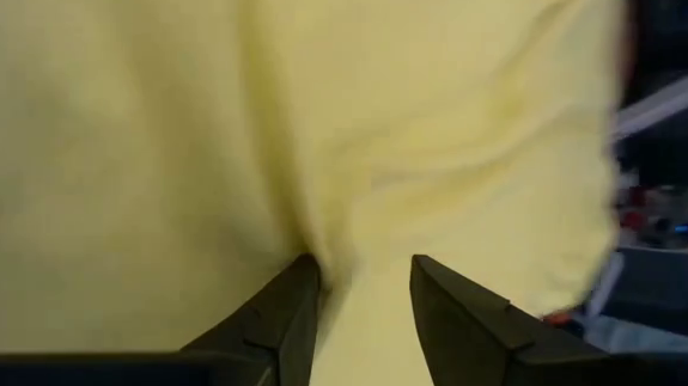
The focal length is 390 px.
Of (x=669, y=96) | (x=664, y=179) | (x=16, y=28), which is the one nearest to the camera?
(x=16, y=28)

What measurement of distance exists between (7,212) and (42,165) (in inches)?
0.45

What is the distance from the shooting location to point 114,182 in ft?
0.301

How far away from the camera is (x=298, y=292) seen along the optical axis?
7.7cm

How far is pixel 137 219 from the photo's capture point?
9.6 cm

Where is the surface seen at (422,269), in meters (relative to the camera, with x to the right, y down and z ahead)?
(0.019, 0.018, 0.093)

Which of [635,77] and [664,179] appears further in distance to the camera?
[664,179]

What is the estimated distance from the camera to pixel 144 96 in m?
0.094

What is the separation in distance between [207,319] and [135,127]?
2.24 inches

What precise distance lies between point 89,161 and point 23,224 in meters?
0.018

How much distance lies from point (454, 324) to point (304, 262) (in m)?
0.038

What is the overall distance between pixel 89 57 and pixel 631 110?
51.3cm

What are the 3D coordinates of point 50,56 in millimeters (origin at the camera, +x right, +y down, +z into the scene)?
(-62, -29, 80)

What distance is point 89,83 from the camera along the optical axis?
3.37 inches

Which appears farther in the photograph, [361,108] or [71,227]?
[361,108]

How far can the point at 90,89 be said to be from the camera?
3.39 inches

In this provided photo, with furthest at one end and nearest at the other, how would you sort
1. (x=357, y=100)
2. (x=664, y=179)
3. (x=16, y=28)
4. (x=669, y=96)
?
(x=664, y=179), (x=669, y=96), (x=357, y=100), (x=16, y=28)

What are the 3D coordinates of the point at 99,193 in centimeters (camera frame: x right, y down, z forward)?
(-5.8, 0.0, 8.9)

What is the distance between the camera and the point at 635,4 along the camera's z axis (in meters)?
0.415

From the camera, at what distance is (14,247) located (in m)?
0.078

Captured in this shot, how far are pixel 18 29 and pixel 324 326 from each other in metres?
0.118

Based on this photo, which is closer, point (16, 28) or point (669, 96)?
point (16, 28)

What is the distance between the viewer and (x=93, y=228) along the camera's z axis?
3.52 inches
